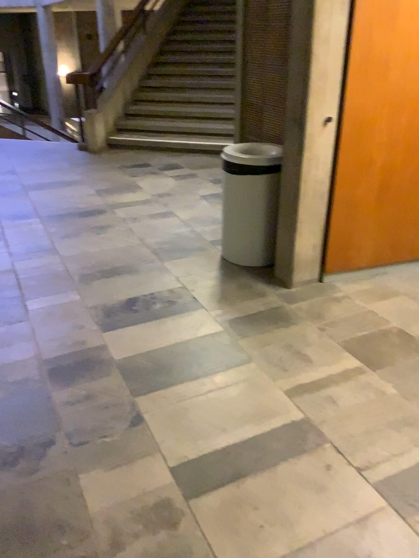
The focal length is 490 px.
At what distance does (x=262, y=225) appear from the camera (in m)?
3.13

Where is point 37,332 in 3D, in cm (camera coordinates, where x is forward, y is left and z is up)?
(258, 90, -28)

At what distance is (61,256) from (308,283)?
1.72 metres

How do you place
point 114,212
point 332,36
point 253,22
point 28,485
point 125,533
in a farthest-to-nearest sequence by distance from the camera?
point 114,212 → point 253,22 → point 332,36 → point 28,485 → point 125,533

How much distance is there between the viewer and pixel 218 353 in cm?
242

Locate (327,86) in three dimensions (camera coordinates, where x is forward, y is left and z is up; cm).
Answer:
(250, -61, 99)

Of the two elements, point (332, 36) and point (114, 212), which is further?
point (114, 212)

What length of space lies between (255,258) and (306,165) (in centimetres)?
78

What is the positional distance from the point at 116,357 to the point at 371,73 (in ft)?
6.39

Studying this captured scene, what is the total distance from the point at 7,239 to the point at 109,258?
0.90 m

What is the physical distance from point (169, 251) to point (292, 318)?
1165 mm

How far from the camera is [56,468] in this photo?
5.83 feet

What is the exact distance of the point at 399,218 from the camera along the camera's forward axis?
2993 mm

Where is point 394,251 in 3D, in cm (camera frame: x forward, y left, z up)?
(309, -117, 17)

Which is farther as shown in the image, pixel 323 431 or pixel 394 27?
pixel 394 27

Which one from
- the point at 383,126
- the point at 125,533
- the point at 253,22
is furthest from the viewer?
the point at 253,22

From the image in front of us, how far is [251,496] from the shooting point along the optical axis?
1.68 m

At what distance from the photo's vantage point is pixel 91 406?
6.79 ft

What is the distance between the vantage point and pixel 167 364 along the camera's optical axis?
2337 mm

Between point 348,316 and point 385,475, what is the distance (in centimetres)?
111

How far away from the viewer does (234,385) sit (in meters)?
2.20

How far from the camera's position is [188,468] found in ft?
5.84

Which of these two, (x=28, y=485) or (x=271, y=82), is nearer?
(x=28, y=485)
